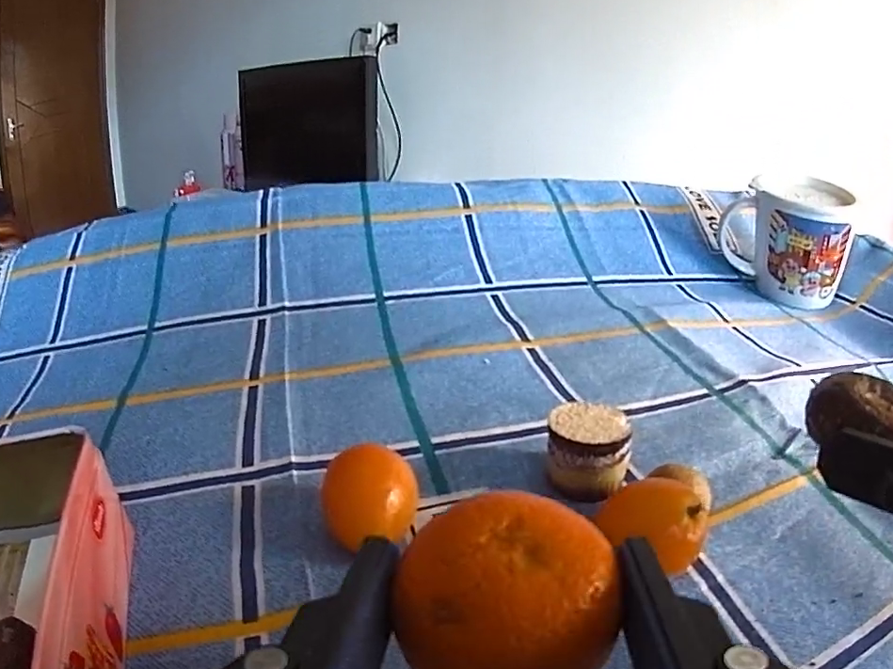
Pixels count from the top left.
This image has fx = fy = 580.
**What width must the gripper clear to close on the small round layered cake? Answer in a sentence.**
It measures about 32 millimetres.

**Tell me how far it is between the small round layered cake at (587, 435) and the big orange at (503, 592). Tell me briefly.**
About 125 millimetres, straight-line.

